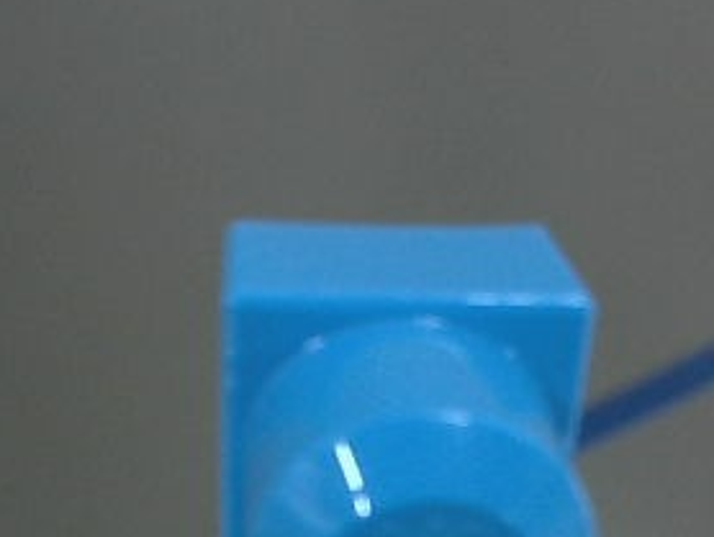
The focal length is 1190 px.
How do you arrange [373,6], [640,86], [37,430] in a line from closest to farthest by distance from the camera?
[37,430], [373,6], [640,86]

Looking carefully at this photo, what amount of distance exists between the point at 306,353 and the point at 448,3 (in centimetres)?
22.3

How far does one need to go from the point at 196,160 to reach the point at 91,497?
8.6 centimetres

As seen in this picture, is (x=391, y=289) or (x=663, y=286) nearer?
(x=391, y=289)

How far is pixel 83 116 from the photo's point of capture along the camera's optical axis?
11.05 inches

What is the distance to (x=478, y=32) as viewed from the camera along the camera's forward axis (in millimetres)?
314

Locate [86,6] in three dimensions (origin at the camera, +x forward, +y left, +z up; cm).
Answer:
(28.1, 6.3, 6.1)

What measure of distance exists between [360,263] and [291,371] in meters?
0.013

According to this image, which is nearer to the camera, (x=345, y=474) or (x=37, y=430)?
(x=345, y=474)

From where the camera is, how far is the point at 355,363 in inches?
3.89

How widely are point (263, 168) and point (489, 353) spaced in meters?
0.200

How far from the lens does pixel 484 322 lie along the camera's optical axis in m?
0.105

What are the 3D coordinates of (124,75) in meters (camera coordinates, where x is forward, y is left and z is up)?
(0.284, 0.055, 0.045)

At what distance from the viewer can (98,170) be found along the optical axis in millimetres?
284

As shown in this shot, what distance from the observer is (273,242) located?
0.113 meters

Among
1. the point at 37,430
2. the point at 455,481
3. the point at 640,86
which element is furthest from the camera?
the point at 640,86

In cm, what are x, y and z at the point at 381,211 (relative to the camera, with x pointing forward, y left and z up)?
(30.9, -0.6, 1.4)

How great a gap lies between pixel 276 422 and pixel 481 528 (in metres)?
0.020

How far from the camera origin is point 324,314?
0.103m

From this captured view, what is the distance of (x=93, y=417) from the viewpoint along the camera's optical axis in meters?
0.284

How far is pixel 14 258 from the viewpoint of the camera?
0.277 meters

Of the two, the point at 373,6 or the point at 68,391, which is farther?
the point at 373,6

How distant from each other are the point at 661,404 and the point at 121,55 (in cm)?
17.0
